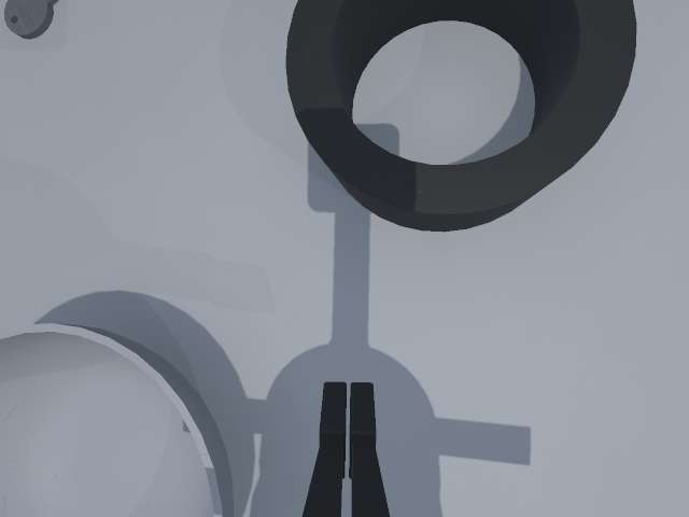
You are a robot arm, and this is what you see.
<question>Between pixel column 524, row 145 and the bowl located at column 103, row 430, which is further from where the shot was taken?</question>
<answer>The bowl located at column 103, row 430.</answer>
<question>Pixel column 298, row 380 and pixel column 92, row 307: distance in metres?</question>
<answer>0.11 m.</answer>
<question>For pixel column 537, row 233 and pixel column 92, row 307, whose distance to the camera is larger?</question>
<answer>Pixel column 92, row 307.</answer>
<question>I need to know: is pixel column 333, row 217 over 0.1 m from the camera? Reply YES or NO.</question>
<answer>YES.</answer>
<question>Estimate depth: pixel column 276, row 427. Use metres.</question>
<answer>0.18 m.</answer>
